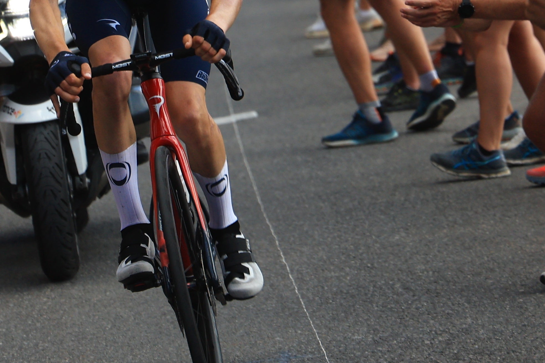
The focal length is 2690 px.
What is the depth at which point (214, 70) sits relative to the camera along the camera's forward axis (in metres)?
25.9

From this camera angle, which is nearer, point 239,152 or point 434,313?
point 434,313

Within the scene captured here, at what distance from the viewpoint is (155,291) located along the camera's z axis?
11.8 meters

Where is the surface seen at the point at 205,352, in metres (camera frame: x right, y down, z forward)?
(-0.21, 0.53, 8.37)

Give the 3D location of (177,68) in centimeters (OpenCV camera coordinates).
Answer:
(-33, -40, 943)

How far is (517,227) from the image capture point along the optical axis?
12.3m

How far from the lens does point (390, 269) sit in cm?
1145

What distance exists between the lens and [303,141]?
1721cm

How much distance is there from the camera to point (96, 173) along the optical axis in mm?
12417

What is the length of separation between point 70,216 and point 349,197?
2.67 meters

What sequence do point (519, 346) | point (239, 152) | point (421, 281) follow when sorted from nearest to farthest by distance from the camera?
point (519, 346)
point (421, 281)
point (239, 152)

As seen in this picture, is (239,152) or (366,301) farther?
(239,152)

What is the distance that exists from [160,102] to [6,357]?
1.74m

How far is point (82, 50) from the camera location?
9.79 meters

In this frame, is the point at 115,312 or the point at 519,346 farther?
the point at 115,312

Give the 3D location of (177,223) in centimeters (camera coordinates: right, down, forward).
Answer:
(-30, 13, 856)

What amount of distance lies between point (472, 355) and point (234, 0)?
1451mm

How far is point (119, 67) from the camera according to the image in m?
8.50

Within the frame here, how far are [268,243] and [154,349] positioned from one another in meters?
2.62

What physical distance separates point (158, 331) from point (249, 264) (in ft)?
4.25

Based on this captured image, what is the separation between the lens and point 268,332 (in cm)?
1016

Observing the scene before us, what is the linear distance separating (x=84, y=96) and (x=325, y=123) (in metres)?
5.76

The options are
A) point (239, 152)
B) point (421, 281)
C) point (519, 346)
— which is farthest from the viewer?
point (239, 152)
